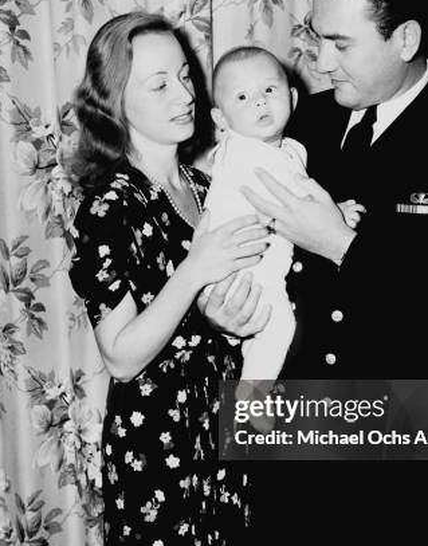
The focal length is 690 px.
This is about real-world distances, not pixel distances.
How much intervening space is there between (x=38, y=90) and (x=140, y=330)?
0.91 m

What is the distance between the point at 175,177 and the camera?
1.57 m

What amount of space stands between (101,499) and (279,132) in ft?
4.10

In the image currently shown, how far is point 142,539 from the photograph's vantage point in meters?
1.48

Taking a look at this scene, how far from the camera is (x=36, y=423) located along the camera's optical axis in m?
2.04

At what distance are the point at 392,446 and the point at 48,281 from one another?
1046 millimetres

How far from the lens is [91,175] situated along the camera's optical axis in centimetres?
153

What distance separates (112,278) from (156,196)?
0.70 ft

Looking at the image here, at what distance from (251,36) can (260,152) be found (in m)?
0.60

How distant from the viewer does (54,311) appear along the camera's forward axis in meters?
2.00

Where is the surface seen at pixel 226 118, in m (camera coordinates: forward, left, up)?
(1.45, -0.03, 0.32)

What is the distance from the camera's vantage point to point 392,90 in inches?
57.8

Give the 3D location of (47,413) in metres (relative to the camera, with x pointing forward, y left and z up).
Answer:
(2.03, 0.49, -0.41)

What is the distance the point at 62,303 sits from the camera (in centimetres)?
200

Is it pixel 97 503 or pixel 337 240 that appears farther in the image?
pixel 97 503

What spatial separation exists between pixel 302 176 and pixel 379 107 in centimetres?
25

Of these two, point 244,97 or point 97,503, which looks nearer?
point 244,97

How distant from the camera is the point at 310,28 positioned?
188cm

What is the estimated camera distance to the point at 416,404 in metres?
1.54

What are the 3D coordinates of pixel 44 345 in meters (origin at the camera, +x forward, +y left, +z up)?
(2.01, 0.49, -0.21)

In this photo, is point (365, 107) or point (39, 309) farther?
point (39, 309)
